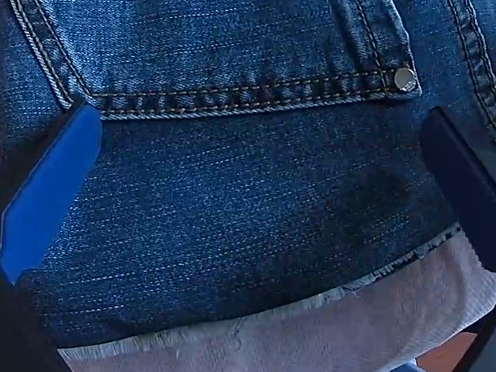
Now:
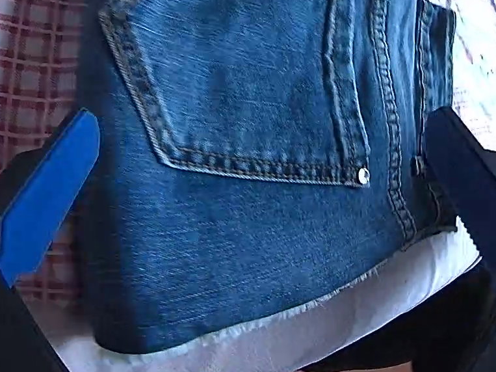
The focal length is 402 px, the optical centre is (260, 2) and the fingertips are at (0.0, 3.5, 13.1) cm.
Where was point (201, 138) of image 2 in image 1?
[126, 76]
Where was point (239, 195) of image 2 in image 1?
[185, 142]
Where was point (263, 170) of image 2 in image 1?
[219, 102]
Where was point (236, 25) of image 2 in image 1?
out of view
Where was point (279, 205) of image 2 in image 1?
[254, 147]
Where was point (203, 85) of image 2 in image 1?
[126, 11]
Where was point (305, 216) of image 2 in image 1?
[304, 159]
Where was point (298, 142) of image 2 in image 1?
[276, 51]
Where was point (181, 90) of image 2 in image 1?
[94, 24]
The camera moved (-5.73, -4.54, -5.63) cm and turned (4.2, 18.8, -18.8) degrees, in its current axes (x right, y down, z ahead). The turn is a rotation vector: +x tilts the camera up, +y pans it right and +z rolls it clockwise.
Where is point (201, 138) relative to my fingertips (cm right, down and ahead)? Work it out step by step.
Same point in image 1: (126, 76)
Lens distortion: small
Without the rotation = (126, 76) rotated by (-4.2, -18.8, 18.8) degrees = (-74, 42)
Disparity in x = -74 - 201 = -275 px
Pixels from centre = -74 - 260 = -334 px
Depth = (focal length * move right - pixels from centre * move ahead) / disparity = (402 * (-5.73) - (-334) * (-5.63)) / (-275) = (-2303.46 - 1880.42) / (-275) = -4183.88 / (-275) = 15.2 cm
Right of the camera ~ -2.3 cm
Down from the camera ~ 5.4 cm
From the fingertips = (right, down, depth) - fingertips = (-2.3, 5.4, 15.2) - (0.0, 3.5, 13.1) = (-2.3, 1.9, 2.1) cm
Between the fingers? no
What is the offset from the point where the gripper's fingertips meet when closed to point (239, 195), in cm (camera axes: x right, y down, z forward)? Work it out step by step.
Same point in image 1: (185, 142)
Lens distortion: large, but it has little effect on this depth
Without the rotation = (185, 142) rotated by (-4.2, -18.8, 18.8) degrees = (-26, 138)
Disparity in x = -26 - 239 = -265 px
Pixels from centre = -26 - 260 = -286 px
Depth = (focal length * move right - pixels from centre * move ahead) / disparity = (402 * (-5.73) - (-286) * (-5.63)) / (-265) = (-2303.46 - 1610.18) / (-265) = -3913.64 / (-265) = 14.8 cm
Right of the camera ~ -0.8 cm
Down from the camera ~ 7.7 cm
From the fingertips = (right, down, depth) - fingertips = (-0.8, 7.7, 14.8) - (0.0, 3.5, 13.1) = (-0.8, 4.2, 1.7) cm
Between the fingers? no
